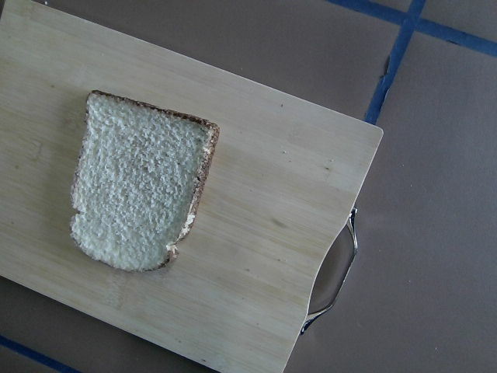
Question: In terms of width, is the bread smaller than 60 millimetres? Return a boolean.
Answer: false

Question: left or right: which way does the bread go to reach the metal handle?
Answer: right

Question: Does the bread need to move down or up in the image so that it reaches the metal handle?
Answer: down

